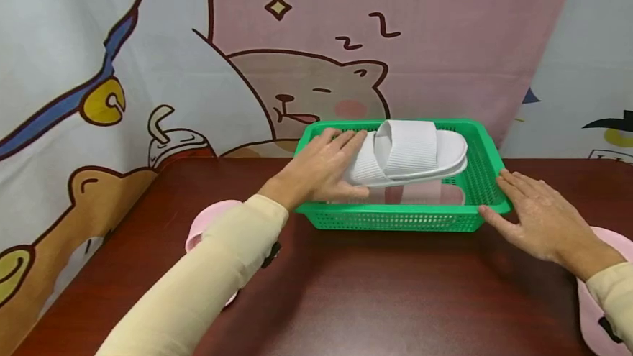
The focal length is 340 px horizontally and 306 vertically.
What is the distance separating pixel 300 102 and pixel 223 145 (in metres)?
0.24

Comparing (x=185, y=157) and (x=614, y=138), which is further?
(x=185, y=157)

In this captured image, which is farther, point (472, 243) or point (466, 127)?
point (466, 127)

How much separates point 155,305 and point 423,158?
369mm

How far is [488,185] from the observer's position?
1.749 feet

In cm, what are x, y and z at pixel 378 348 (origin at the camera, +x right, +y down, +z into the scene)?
(7.9, 24.0, 43.5)

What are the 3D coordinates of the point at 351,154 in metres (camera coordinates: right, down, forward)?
(0.049, -0.037, 0.476)

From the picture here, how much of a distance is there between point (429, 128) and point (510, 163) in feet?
1.23

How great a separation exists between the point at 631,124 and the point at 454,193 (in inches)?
14.73

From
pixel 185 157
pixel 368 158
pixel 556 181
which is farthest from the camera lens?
pixel 185 157

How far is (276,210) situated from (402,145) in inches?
8.19

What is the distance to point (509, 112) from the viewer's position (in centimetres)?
60.6

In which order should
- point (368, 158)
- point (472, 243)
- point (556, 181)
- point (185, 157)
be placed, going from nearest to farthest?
point (368, 158)
point (472, 243)
point (556, 181)
point (185, 157)

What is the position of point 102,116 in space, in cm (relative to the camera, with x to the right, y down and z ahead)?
(-34.5, -11.1, 58.2)

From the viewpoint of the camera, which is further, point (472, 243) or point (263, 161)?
point (263, 161)

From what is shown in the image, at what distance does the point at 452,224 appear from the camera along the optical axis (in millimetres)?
537

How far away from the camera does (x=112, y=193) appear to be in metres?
0.64

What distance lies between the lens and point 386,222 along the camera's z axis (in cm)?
55.1

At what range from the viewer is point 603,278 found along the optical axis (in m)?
0.33

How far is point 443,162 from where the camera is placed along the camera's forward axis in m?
0.48

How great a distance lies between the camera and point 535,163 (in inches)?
28.47

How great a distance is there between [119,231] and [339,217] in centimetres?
42.5

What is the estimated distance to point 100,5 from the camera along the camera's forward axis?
21.59 inches
